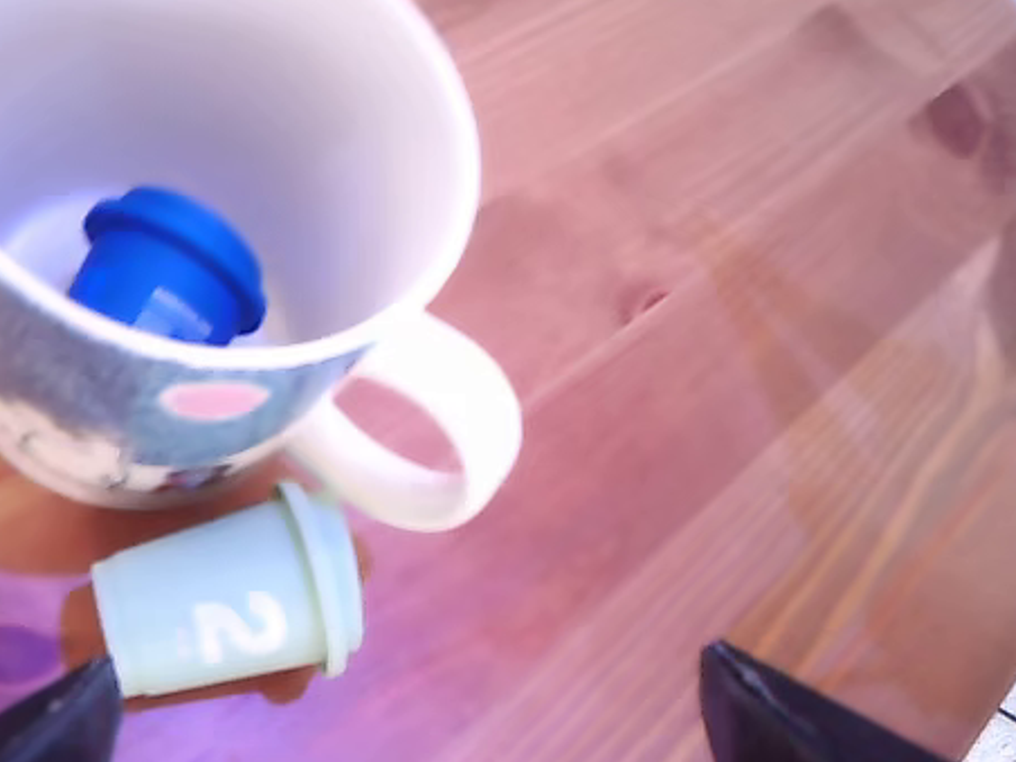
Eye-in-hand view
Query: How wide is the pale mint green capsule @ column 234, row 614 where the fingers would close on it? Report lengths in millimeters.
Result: Approximately 28 millimeters.
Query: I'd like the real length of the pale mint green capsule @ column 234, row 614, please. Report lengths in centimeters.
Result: Best guess, 4.4 centimeters.
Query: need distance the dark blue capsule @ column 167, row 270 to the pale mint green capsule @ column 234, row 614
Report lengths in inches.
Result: I get 2.4 inches.
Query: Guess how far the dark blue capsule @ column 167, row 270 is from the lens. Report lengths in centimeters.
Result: Roughly 17.5 centimeters.
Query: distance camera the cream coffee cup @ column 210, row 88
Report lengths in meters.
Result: Looks like 0.186 meters.
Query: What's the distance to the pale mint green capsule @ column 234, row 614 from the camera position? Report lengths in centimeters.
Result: 17.2 centimeters, roughly.
